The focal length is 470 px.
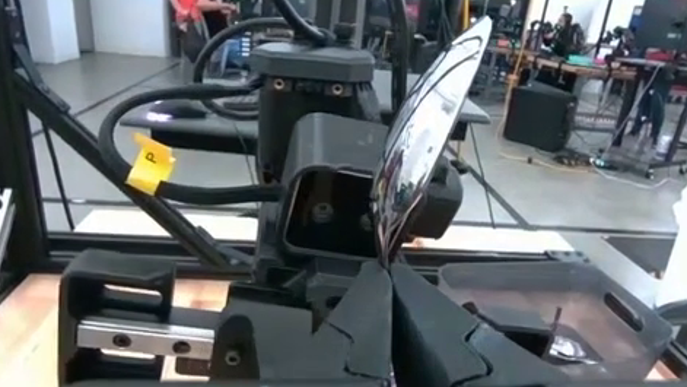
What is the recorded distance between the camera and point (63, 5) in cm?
502.5

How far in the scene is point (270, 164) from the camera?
0.785ft

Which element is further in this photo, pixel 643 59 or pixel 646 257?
pixel 643 59

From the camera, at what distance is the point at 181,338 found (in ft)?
0.547

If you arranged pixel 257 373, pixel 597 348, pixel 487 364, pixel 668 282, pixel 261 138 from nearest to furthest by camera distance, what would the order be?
1. pixel 487 364
2. pixel 257 373
3. pixel 261 138
4. pixel 597 348
5. pixel 668 282

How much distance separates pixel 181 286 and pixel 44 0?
559.0cm

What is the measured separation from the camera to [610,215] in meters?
3.136

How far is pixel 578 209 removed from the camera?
3175mm

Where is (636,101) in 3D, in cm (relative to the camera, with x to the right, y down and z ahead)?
(261.3, -81.8, 416.2)

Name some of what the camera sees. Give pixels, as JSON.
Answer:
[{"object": "bowl", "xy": [435, 108]}]

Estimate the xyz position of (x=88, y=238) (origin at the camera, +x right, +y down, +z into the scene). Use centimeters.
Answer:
(-32.5, 5.8, 60.2)

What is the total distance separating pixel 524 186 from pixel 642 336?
3.252 metres

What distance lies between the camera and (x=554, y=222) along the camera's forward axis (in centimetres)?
293.5

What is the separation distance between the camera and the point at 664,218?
10.327 feet

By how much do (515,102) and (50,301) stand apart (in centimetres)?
463.4

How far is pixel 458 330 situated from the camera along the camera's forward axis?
0.072 m

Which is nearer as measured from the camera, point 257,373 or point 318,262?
point 257,373

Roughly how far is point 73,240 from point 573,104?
450.5 cm
